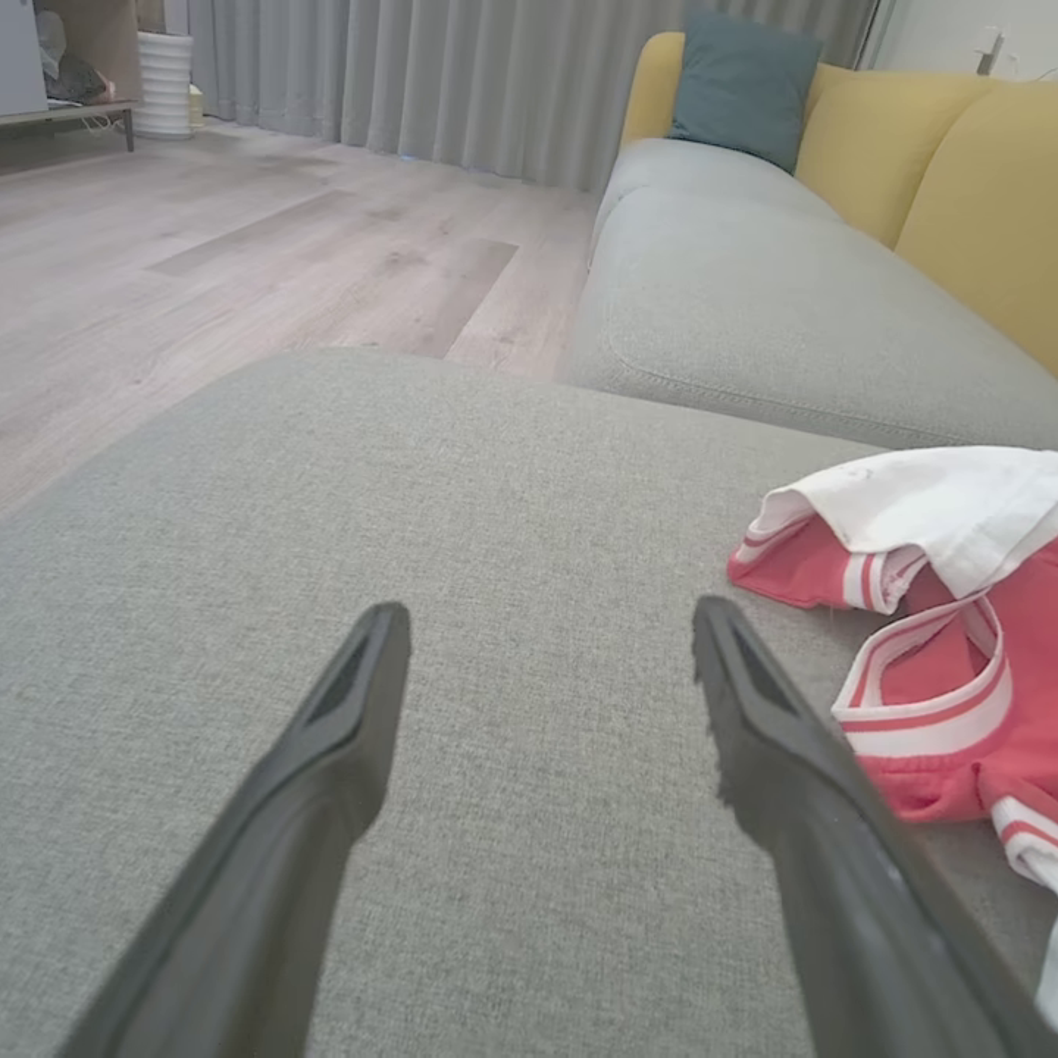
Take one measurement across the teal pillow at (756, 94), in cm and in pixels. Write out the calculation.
Physical size ~ 42.7 cm
Edges: (680, 75), (804, 106)
Size in pixels = sqrt((804 - 680)**2 + (106 - 75)**2) = 128 px
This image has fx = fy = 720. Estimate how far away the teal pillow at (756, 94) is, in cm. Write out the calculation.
Depth = focal length * physical size / size in pixels = 720 * 42.7 / 128 = 240.2 cm
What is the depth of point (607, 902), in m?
0.194
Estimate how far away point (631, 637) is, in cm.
27.0
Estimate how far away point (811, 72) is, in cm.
234.6
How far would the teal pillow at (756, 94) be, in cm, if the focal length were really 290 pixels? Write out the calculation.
Depth = focal length * physical size / size in pixels = 290 * 42.7 / 128 = 96.7 cm
